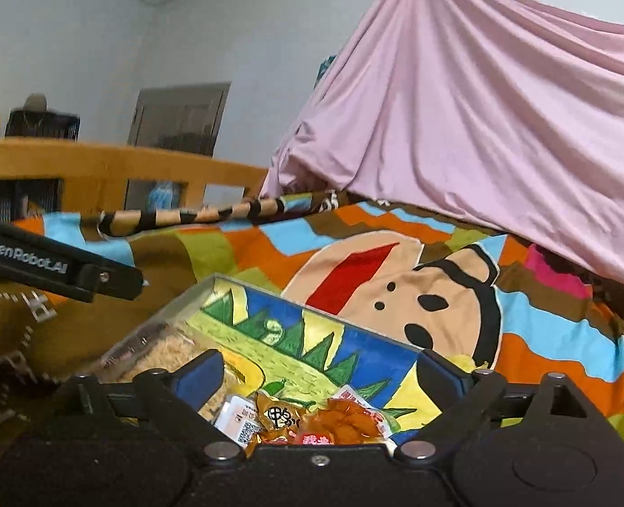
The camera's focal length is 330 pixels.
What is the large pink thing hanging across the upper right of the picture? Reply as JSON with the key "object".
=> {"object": "cloth sheet or curtain"}
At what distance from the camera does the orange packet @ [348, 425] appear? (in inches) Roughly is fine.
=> Roughly 10 in from the viewpoint.
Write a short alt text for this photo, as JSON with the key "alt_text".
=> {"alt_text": "A robot gripper's black jaws in front of an open box of packaged snacks on a colourful cartoon blanket, with a pink cloth hanging behind"}
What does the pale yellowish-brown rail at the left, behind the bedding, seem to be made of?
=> Wood
